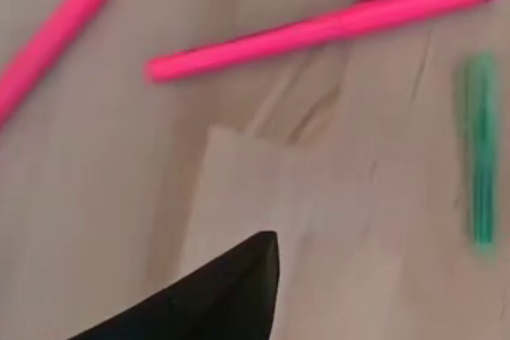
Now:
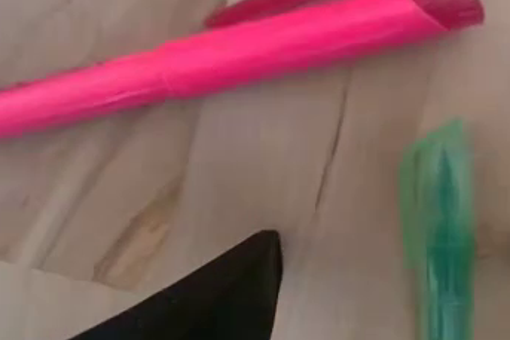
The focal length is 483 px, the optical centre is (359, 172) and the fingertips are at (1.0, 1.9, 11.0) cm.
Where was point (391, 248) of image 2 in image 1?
[451, 121]
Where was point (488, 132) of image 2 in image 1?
[504, 56]
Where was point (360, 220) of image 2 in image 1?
[434, 105]
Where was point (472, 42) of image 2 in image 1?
[497, 6]
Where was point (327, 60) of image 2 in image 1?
[425, 16]
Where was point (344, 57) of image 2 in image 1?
[433, 15]
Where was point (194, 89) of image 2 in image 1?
[351, 34]
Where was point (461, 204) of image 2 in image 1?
[490, 95]
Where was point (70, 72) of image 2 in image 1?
[285, 26]
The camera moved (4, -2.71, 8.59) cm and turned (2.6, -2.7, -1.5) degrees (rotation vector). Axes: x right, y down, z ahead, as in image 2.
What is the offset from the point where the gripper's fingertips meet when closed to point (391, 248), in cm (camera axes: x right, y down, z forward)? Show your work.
Match in image 1: (451, 121)
Lens distortion: small
Without the rotation = (451, 121) rotated by (-2.6, 2.7, 1.5) degrees = (475, 145)
Shift in y = 145 - 248 = -103 px
Pixels from centre = 145 - 172 = -27 px
Depth = (focal length * move down - pixels from centre * move ahead) / shift = (483 * (-2.71) - (-27) * 8.59) / (-103) = (-1308.93 - (-231.93)) / (-103) = -1077 / (-103) = 10.5 cm
Right of the camera = (x - centre x) * depth / focal length = (391 - 359) * 10.5 / 483 = 0.7 cm
Down from the camera = (y - centre y) * depth / focal length = (248 - 172) * 10.5 / 483 = 1.7 cm
Offset = (right, down, depth) - fingertips = (0.7, 1.7, 10.5) - (1.0, 1.9, 11.0) = (-0.3, -0.2, -0.5) cm
Would the fingertips close on that exact spot? yes
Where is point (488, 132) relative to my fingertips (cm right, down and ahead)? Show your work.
Match in image 1: (504, 56)
Lens distortion: small
Without the rotation = (504, 56) rotated by (-2.6, 2.7, 1.5) degrees = (530, 81)
Shift in y = 81 - 132 = -51 px
Pixels from centre = 81 - 172 = -91 px
Depth = (focal length * move down - pixels from centre * move ahead) / shift = (483 * (-2.71) - (-91) * 8.59) / (-51) = (-1308.93 - (-781.69)) / (-51) = -527.24 / (-51) = 10.3 cm
Right of the camera = (x - centre x) * depth / focal length = (488 - 359) * 10.3 / 483 = 2.8 cm
Down from the camera = (y - centre y) * depth / focal length = (132 - 172) * 10.3 / 483 = -0.9 cm
Offset = (right, down, depth) - fingertips = (2.8, -0.9, 10.3) - (1.0, 1.9, 11.0) = (1.8, -2.8, -0.7) cm
Would the fingertips close on that exact spot? no
